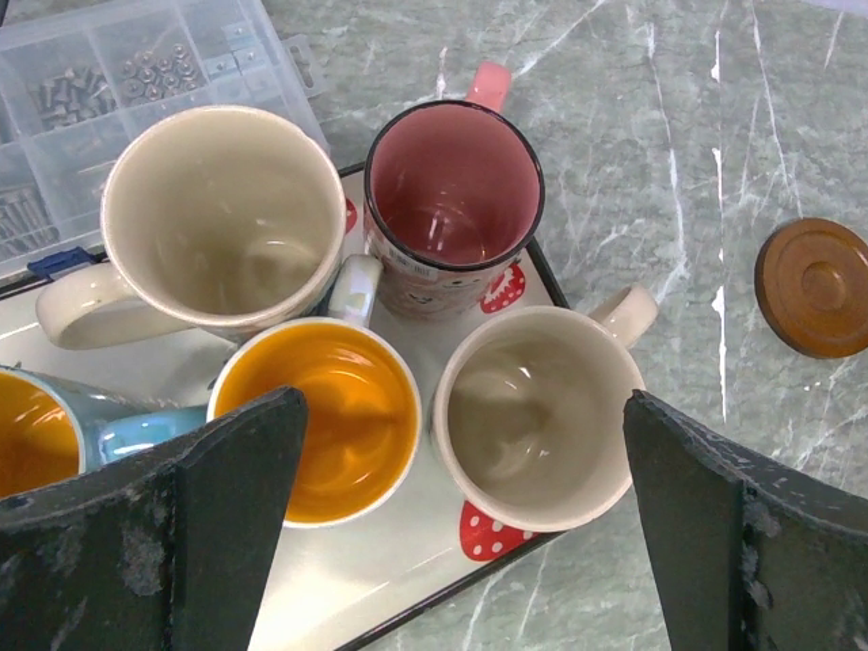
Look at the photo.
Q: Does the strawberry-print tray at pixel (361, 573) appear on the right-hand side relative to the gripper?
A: no
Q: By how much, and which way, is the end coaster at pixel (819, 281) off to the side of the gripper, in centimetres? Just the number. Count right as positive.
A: 26.0
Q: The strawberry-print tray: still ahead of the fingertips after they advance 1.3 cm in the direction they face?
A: yes
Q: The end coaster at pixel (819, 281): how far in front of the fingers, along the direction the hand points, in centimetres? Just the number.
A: 23.2
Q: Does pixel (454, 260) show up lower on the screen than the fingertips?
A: no
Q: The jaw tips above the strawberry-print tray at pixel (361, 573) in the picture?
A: yes
